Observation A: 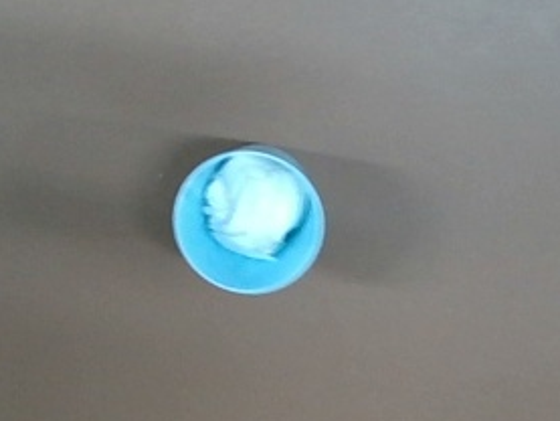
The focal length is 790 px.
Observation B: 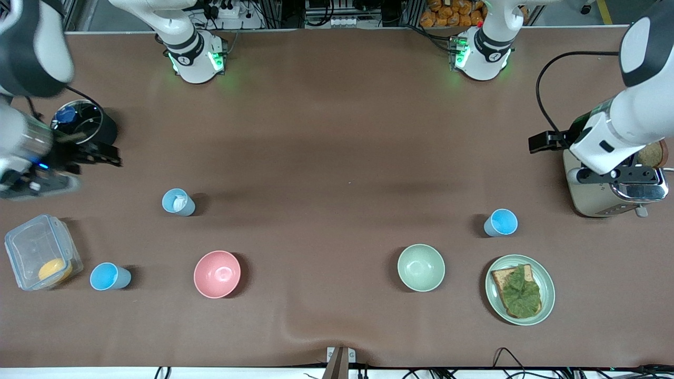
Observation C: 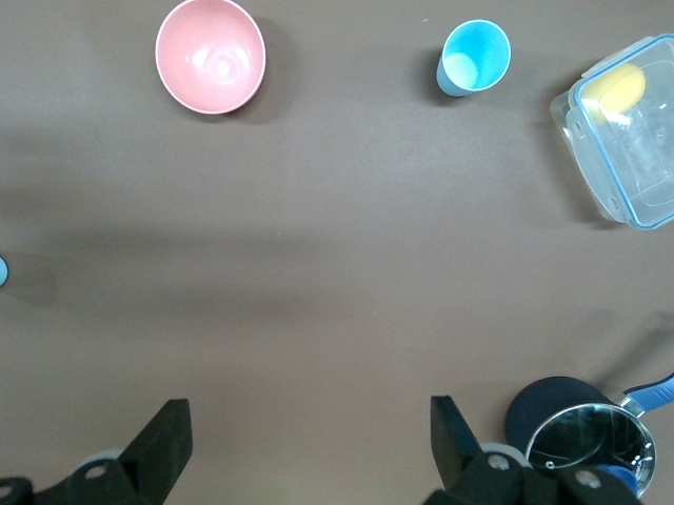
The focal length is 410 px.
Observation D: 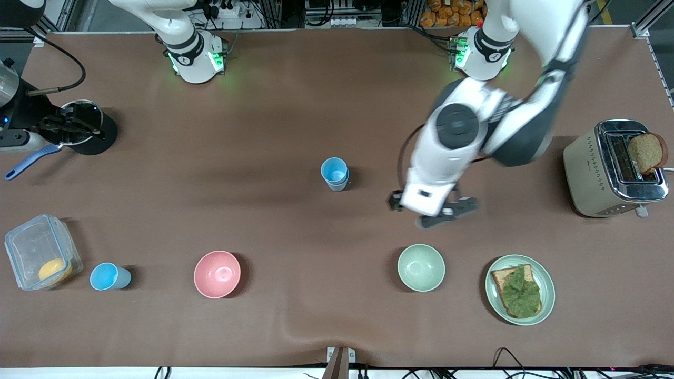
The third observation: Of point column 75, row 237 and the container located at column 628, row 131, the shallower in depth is the container located at column 628, row 131.
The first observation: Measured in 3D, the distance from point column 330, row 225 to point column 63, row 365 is 202 mm.
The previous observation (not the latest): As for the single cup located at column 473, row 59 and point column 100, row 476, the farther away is the single cup located at column 473, row 59.
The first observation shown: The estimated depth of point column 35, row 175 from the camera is 492 mm.
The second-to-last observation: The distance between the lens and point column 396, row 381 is 610 mm.
